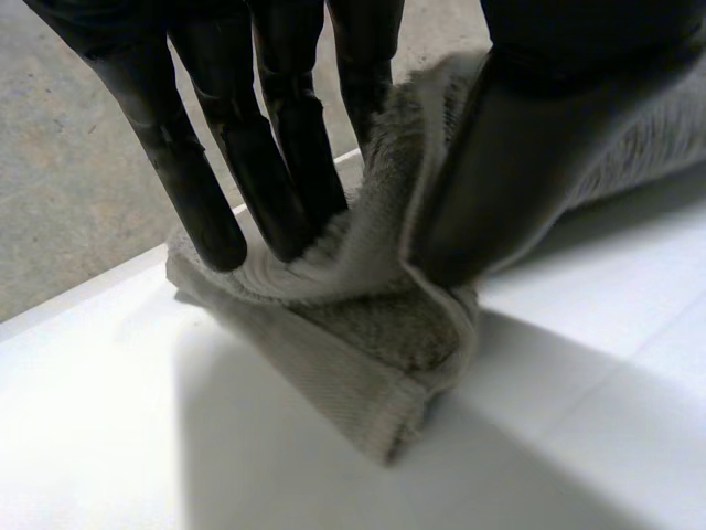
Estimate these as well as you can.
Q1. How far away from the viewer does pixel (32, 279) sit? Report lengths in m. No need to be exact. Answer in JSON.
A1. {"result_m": 0.50}

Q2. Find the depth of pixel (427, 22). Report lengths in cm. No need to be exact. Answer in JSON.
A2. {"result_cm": 65}

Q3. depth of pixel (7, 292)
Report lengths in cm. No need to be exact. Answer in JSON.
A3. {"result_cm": 49}

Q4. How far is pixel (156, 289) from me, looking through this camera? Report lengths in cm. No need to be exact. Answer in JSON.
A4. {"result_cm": 38}

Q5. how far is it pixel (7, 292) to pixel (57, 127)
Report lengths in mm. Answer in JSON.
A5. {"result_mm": 196}

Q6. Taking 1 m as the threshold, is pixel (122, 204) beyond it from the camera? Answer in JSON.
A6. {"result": false}

